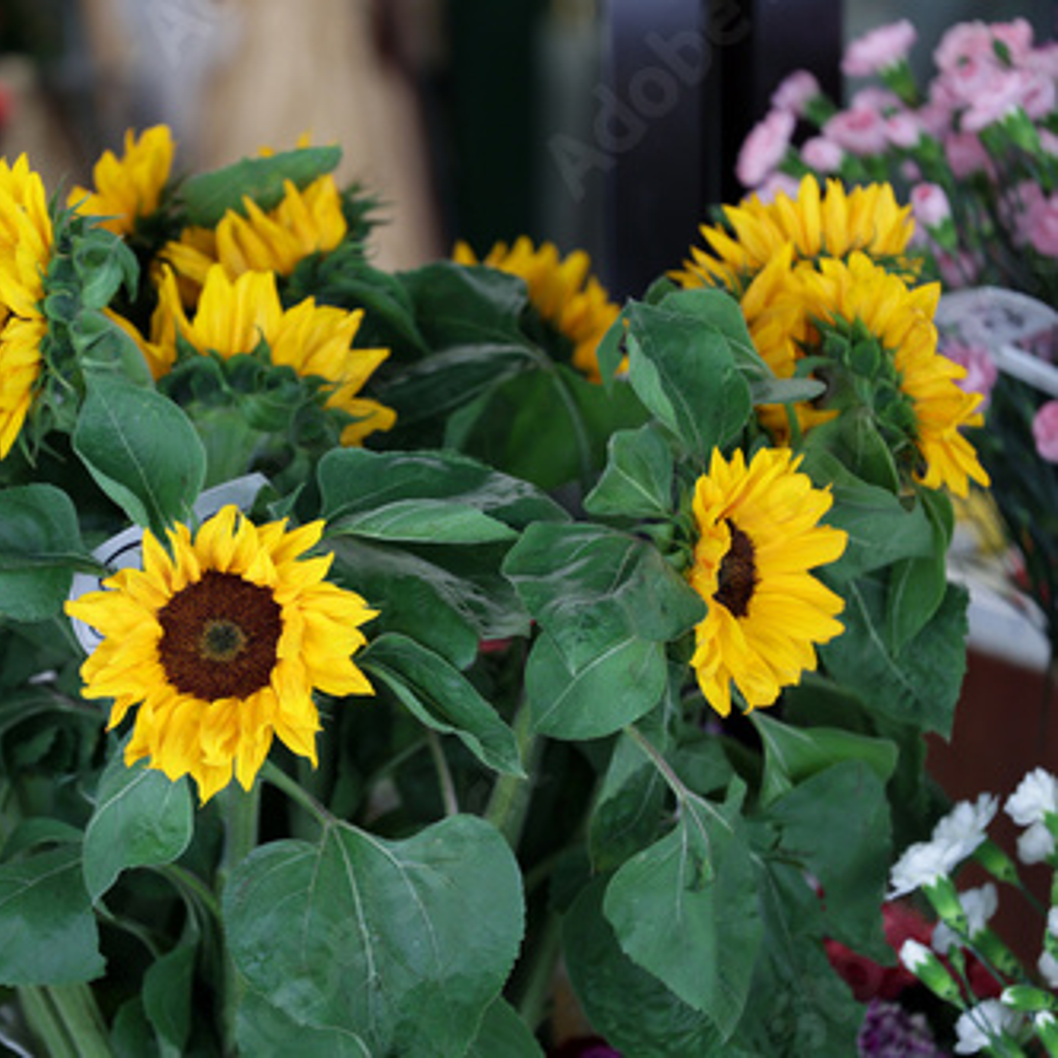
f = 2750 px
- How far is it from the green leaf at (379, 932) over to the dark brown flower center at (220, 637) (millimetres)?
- Close to 158 mm.
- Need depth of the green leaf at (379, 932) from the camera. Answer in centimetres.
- 115.7 cm or so.
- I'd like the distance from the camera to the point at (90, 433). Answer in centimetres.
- I'd estimate 113.9 cm.
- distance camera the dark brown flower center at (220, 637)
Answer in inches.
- That's 42.9 in.
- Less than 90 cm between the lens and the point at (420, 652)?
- Nope.
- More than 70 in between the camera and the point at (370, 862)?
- Nope.
